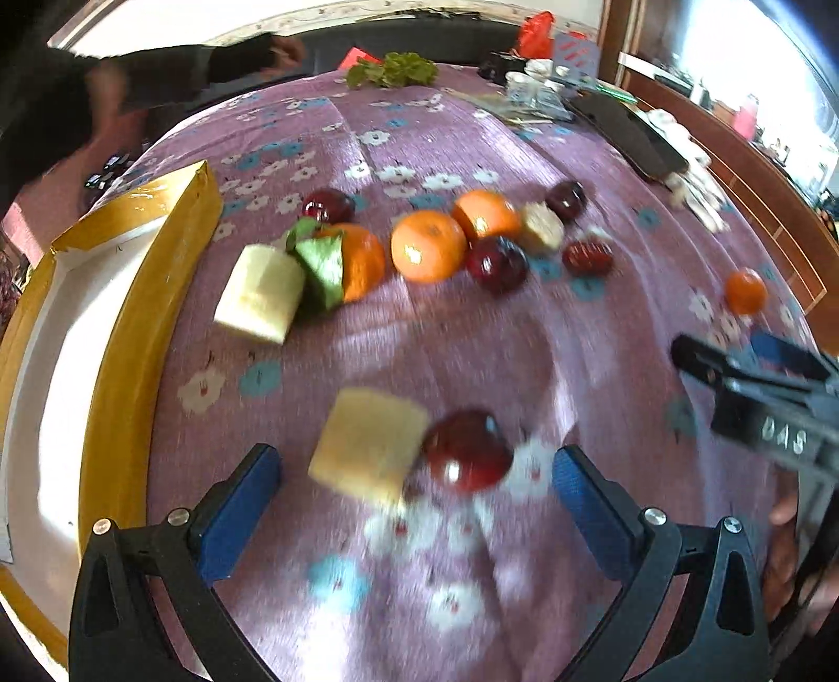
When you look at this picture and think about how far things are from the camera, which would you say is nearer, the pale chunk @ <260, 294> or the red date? the pale chunk
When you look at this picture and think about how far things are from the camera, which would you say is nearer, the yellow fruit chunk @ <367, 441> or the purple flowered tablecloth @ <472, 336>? the yellow fruit chunk
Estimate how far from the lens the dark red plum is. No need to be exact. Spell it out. nine centimetres
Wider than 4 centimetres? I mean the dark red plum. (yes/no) no
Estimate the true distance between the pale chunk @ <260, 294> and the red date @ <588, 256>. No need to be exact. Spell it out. fifteen centimetres
